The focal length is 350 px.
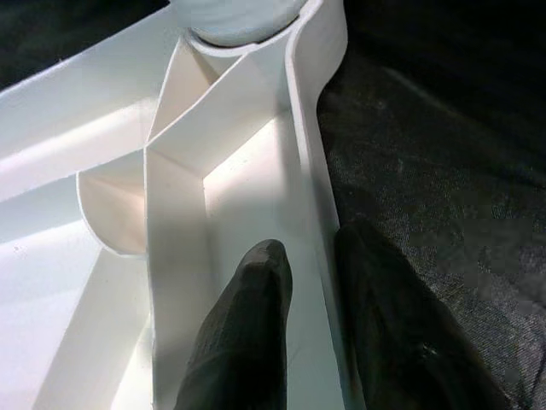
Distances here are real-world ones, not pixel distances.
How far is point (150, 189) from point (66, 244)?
0.268 ft

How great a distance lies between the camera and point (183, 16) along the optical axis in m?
0.12

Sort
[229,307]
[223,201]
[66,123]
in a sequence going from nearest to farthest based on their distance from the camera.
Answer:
[229,307], [223,201], [66,123]

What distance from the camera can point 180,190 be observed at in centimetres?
14.2

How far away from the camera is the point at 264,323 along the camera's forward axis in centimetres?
6.6

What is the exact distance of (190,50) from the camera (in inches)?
5.60

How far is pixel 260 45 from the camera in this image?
109mm

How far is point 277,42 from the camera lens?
4.23 inches

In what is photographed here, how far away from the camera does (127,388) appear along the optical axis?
0.14 meters

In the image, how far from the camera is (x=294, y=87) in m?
0.10

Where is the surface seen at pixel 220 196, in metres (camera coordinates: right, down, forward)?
(-0.023, -0.004, 0.148)

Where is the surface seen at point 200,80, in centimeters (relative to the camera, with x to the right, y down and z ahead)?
(-3.1, -5.2, 14.5)

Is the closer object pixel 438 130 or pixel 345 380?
pixel 345 380

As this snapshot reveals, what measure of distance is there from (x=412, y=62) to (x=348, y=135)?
0.114 ft

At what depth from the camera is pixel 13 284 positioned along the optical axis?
19.4 centimetres

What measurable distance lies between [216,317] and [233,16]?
0.301ft

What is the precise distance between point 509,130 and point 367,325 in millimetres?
82

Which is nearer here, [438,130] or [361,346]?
[361,346]

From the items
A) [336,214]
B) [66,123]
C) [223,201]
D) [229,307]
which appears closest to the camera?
[229,307]

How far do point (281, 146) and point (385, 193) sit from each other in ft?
0.14

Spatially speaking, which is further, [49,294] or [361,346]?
[49,294]

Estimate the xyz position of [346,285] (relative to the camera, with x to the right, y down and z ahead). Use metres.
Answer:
(0.016, 0.018, 0.079)

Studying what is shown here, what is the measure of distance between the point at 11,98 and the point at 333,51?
0.18m
